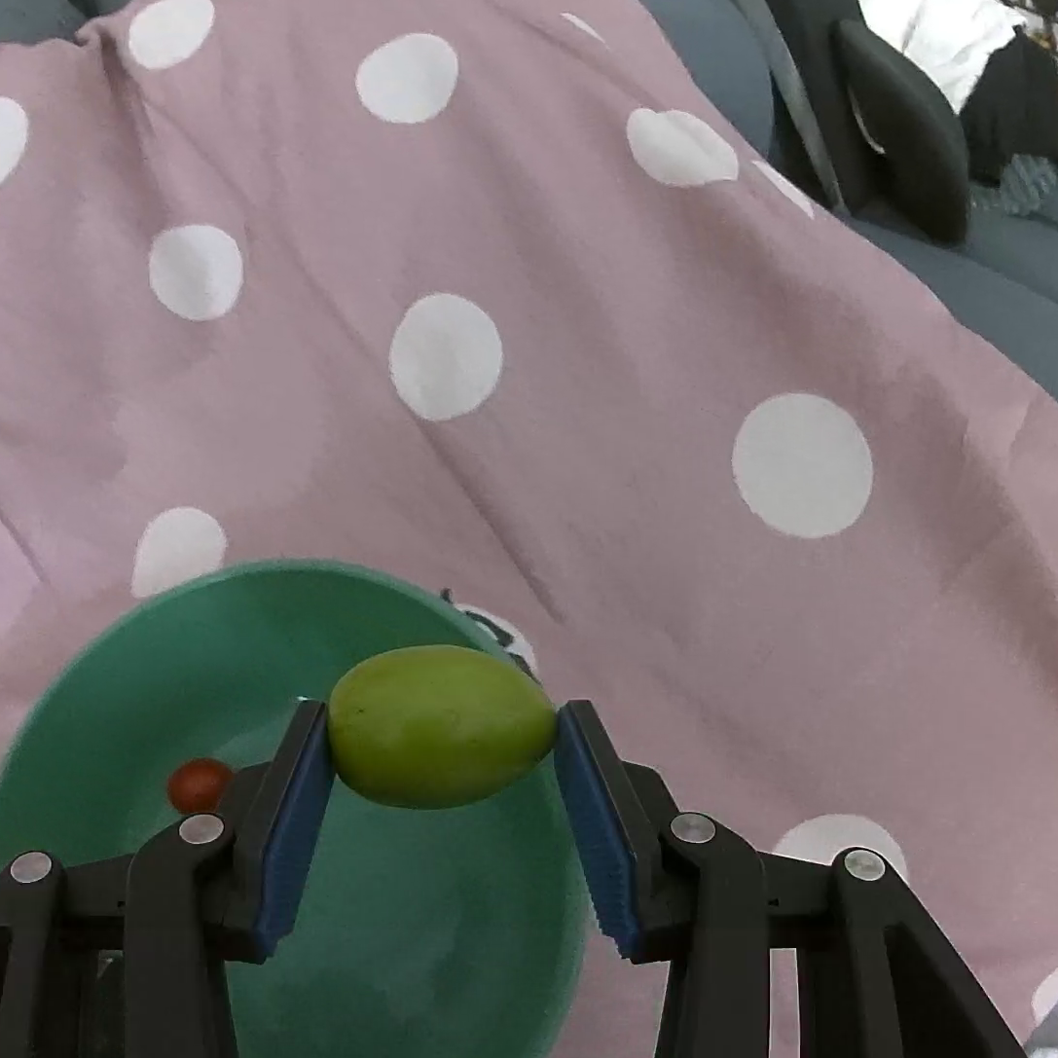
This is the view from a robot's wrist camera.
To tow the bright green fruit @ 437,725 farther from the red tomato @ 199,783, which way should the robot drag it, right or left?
right
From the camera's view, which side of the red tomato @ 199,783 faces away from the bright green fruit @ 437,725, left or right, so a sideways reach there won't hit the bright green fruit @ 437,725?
left
